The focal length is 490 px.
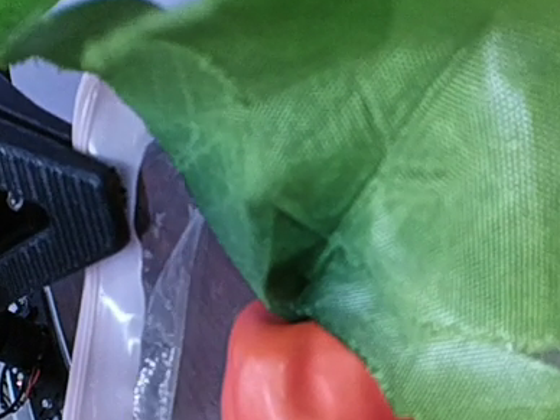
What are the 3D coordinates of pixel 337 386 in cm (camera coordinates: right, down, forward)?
(0.8, 2.6, 6.8)

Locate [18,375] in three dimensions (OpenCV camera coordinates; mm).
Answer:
(-355, 211, 566)

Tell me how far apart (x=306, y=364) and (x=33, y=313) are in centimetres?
63.2

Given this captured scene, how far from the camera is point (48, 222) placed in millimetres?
85

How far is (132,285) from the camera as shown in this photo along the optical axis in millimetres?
92

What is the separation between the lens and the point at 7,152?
8.0cm

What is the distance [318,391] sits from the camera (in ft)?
0.223

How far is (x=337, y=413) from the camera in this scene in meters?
0.067

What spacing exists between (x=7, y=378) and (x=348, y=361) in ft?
2.186

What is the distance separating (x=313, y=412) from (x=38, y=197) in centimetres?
6.0

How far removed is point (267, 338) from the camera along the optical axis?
0.241ft

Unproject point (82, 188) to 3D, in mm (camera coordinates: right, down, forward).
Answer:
(-34, -4, 80)

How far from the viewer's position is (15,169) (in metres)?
0.081

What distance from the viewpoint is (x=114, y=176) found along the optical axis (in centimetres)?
8.3

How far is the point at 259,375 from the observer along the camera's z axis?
7.1 centimetres
